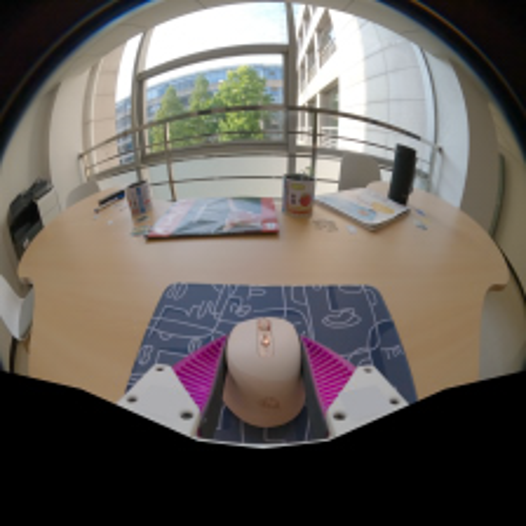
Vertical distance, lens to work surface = 197 mm.
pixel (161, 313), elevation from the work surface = 0 mm.
